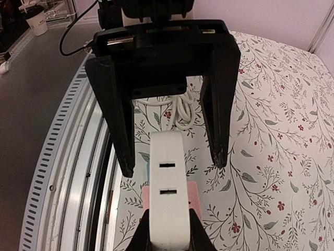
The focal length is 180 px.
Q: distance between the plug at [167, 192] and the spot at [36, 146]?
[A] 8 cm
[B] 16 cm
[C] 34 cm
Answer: C
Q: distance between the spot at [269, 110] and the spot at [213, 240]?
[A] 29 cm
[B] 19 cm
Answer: A
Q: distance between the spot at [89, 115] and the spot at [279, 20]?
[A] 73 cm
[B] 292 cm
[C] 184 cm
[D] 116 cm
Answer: A
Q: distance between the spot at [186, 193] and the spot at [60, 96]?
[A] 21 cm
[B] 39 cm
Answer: B
